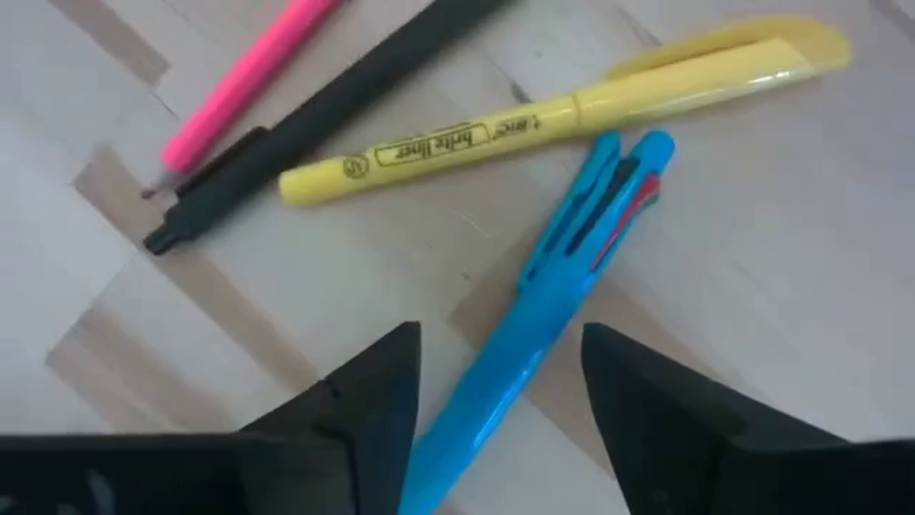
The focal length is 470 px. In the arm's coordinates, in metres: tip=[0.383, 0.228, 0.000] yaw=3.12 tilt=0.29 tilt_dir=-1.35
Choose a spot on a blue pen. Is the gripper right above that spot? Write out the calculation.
Blue pen: at (615, 188)
Where the gripper would land: (504, 335)
Error right in the image ≈ 0.025 m
Error up in the image ≈ 0.036 m
Image right, in the arm's axes = (cos(yaw), sin(yaw)) = (cos(3.12), sin(3.12)) = (-1.000, 0.022)
Image up, in the arm's axes = (-sin(yaw), cos(yaw)) = (-0.022, -1.000)
Move = error right × image right + error up × image up = 0.025 × (-1.000, 0.022) + 0.036 × (-0.022, -1.000) = (-0.026, -0.035) m
New position = tip + move = (0.383, 0.228) + (-0.026, -0.035) = (0.357, 0.193) m
Distance to move = √((-0.026)² + (-0.035)²) = 0.044 m
Lined up (within 0.02 m)? 0.044 ≥ 0.02, so no
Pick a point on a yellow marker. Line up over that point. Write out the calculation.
Yellow marker: at (767, 52)
Where the gripper would land: (504, 335)
Error right in the image ≈ 0.060 m
Error up in the image ≈ 0.066 m
Image right, in the arm's axes = (cos(yaw), sin(yaw)) = (cos(3.12), sin(3.12)) = (-1.000, 0.022)
Image up, in the arm's axes = (-sin(yaw), cos(yaw)) = (-0.022, -1.000)
Move = error right × image right + error up × image up = 0.060 × (-1.000, 0.022) + 0.066 × (-0.022, -1.000) = (-0.061, -0.065) m
New position = tip + move = (0.383, 0.228) + (-0.061, -0.065) = (0.322, 0.163) m
Distance to move = √((-0.061)² + (-0.065)²) = 0.089 m
Already lined up (within 0.02 m)? 0.089 ≥ 0.02, so no
